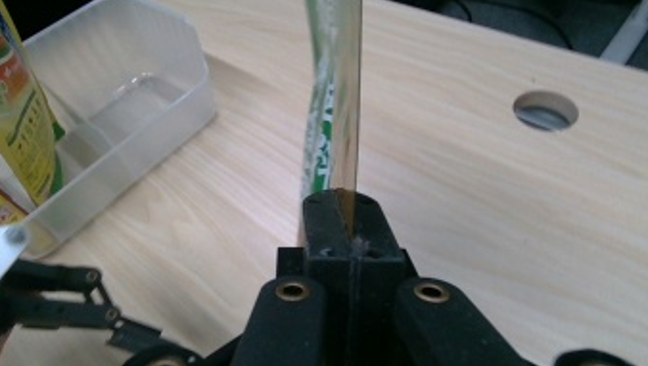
(1) depth check: the spot at 83,248 vs the spot at 602,23, which is farther
Tell me briefly.
Solution: The spot at 602,23 is further away.
(2) please estimate depth for the spot at 541,284
I need it in m. Tell me briefly.
Solution: Looks like 0.272 meters.
(3) Can you tell if the spot at 470,133 is more than 0.3 meters away from the camera? (yes/no)
Solution: yes
(4) checking depth order, the spot at 553,188 or the spot at 334,315 nearer the camera? Tell me briefly.
Solution: Pretty sure it's the spot at 334,315.
(5) What's the distance from my viewpoint to the spot at 265,244? I need it in m. Tell me briefly.
Solution: 0.312 meters or so.
